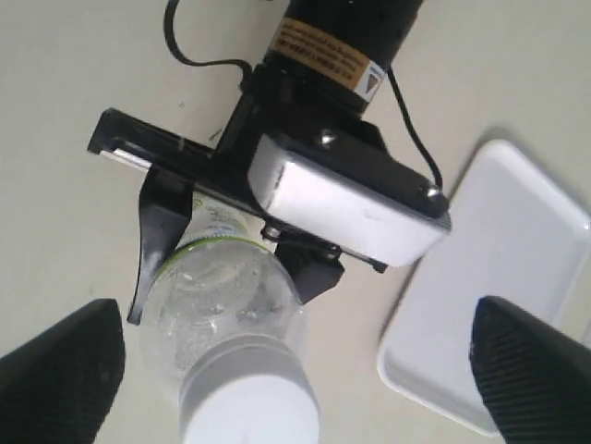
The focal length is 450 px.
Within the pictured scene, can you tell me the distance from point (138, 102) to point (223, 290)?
0.675ft

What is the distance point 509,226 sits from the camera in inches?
18.64

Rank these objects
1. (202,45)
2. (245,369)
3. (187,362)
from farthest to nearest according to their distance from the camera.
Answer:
(202,45), (187,362), (245,369)

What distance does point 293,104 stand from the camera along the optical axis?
17.4cm

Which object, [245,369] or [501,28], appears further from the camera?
[501,28]

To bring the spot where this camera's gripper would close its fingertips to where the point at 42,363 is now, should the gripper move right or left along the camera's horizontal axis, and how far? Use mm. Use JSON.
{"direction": "left", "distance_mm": 48}

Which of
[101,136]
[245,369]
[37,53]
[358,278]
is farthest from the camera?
[358,278]

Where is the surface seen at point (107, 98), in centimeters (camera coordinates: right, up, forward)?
(-12.9, 7.3, 31.7)

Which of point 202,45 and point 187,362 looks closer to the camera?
point 187,362

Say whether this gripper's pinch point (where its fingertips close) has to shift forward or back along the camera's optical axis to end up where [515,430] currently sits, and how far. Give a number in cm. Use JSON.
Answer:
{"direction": "back", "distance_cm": 2.0}

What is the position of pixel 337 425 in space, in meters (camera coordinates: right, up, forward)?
(0.039, -0.197, 0.408)

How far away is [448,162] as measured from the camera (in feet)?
1.44

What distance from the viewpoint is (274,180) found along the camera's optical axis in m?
0.14

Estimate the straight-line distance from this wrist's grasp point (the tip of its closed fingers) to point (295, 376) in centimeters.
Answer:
2.0

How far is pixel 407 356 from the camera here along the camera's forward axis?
43.4 centimetres

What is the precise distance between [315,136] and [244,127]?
0.06 metres

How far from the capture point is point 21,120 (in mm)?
298

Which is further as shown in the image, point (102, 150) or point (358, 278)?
point (358, 278)

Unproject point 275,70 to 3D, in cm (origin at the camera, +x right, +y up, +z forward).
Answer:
(-0.8, 5.9, 20.1)

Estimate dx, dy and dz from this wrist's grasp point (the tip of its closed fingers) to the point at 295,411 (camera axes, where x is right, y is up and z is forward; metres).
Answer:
(-0.001, -0.025, 0.010)

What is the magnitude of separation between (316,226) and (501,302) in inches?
2.46

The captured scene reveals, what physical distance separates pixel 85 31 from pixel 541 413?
1.080ft

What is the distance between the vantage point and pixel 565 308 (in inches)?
20.42

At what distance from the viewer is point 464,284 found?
1.493 ft

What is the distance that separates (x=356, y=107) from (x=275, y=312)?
10.1 centimetres

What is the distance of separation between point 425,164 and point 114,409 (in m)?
0.33

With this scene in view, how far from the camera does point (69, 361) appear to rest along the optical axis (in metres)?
0.09
